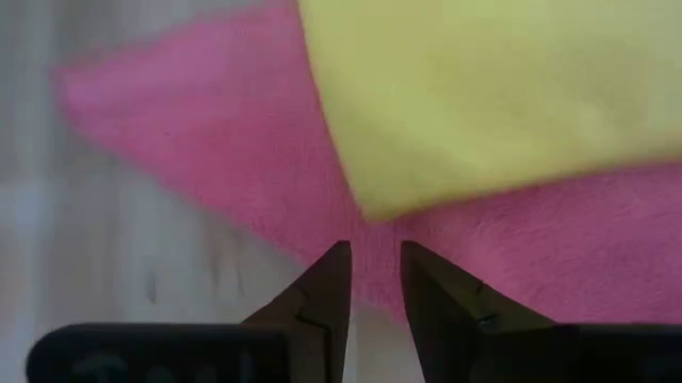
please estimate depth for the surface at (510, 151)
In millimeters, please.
121 millimeters

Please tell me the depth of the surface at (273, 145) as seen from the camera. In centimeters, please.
13.9 centimeters

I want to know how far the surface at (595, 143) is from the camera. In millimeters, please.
118 millimeters

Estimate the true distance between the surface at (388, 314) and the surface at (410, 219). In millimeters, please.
37 millimeters

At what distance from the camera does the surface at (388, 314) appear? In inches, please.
5.2 inches

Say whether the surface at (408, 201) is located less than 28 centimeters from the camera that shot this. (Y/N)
Y

